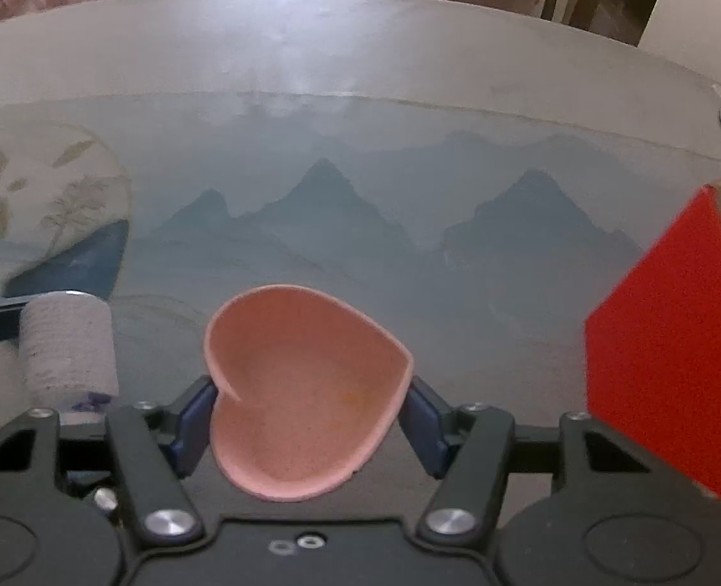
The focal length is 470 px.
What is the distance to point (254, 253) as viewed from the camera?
22.7cm

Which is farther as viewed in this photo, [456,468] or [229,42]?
[229,42]

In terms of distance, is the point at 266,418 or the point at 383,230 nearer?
the point at 266,418

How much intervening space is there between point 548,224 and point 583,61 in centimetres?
21.5

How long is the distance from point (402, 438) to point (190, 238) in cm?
14.0

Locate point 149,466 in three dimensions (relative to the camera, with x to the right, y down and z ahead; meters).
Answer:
(-0.033, 0.028, 0.068)

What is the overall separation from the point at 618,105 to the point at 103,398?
395 mm

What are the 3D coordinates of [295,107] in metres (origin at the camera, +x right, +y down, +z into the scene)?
(-0.039, -0.116, 0.284)

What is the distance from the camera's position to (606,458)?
0.079m

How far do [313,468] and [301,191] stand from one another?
0.540 ft

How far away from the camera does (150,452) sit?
0.072 metres

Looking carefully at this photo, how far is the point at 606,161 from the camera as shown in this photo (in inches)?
11.32

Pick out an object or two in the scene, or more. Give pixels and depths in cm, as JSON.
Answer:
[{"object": "tablecloth", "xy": [323, 94], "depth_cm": 29.2}, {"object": "red box", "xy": [674, 350], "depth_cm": 14.1}, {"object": "pink heart-shaped bowl", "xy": [303, 388], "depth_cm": 13.5}]

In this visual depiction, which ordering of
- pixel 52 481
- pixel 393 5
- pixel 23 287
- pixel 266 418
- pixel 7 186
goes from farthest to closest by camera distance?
1. pixel 393 5
2. pixel 7 186
3. pixel 23 287
4. pixel 266 418
5. pixel 52 481

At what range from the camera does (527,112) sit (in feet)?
0.993

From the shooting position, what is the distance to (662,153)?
0.303 m

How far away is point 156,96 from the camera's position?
28.5 cm

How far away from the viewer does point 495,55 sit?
1.111ft
